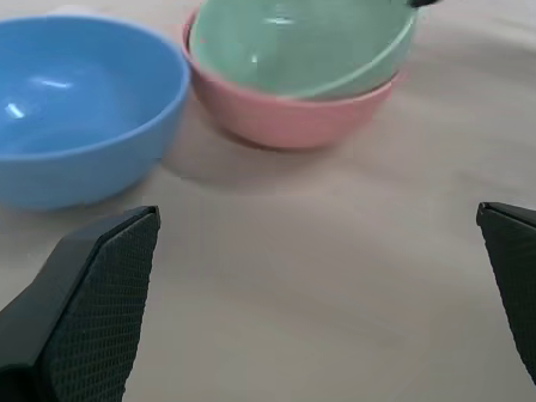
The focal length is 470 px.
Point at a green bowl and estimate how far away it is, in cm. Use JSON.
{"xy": [312, 22], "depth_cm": 31.3}
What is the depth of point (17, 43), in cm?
26.6
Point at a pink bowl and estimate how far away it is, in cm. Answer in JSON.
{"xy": [267, 120], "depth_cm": 24.6}
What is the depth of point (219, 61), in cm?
29.1
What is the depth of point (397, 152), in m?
0.293
